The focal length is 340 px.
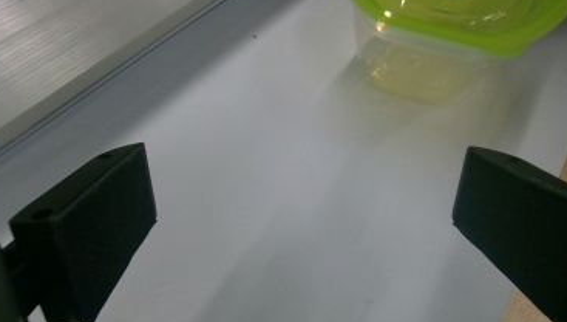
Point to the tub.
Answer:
(465,19)

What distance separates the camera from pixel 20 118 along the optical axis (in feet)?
0.575

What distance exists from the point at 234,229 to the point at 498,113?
6.41 inches

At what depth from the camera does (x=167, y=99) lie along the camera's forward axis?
0.201m

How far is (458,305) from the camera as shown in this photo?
135mm

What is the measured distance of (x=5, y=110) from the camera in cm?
17.6

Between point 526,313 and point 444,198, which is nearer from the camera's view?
point 526,313

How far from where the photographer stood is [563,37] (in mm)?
232

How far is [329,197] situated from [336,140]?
3.6cm

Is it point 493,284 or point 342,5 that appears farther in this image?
point 342,5

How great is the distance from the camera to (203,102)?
0.199 metres

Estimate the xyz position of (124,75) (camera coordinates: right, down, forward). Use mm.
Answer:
(-101, -54, 212)

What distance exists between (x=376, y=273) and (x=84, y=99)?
190mm

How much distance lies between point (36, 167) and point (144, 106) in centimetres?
6.4

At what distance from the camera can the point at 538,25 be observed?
135 mm

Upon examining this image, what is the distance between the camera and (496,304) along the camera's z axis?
0.135 m

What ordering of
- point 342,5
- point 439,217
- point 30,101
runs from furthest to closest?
point 342,5 > point 30,101 > point 439,217

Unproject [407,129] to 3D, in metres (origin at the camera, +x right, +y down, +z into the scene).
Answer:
(0.069, -0.018, 0.187)
